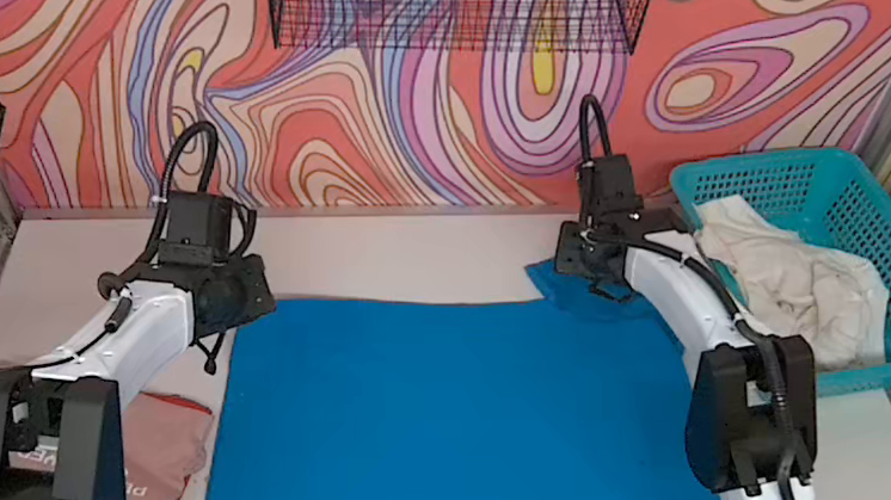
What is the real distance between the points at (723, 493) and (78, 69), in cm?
89.0
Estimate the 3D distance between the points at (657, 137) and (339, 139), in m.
0.437
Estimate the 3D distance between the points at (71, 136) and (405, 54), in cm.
46.3
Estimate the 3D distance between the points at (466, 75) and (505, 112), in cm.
8.5
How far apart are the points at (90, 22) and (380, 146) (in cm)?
39.9
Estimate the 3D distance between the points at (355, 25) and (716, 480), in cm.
66.7
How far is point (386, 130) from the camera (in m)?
1.191
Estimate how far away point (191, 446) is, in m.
0.959
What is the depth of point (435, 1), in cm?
105.1
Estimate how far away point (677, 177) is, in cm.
114.5
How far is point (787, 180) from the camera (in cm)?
119.5
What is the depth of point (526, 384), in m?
1.063
